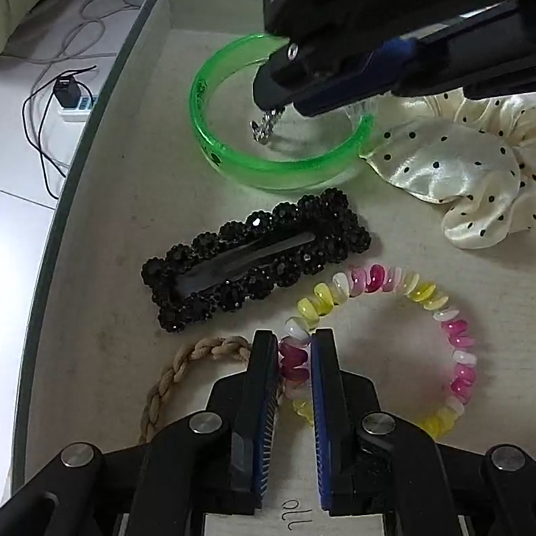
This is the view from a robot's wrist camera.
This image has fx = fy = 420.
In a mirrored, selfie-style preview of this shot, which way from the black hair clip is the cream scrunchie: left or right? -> Left
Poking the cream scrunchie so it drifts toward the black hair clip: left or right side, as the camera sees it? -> Right
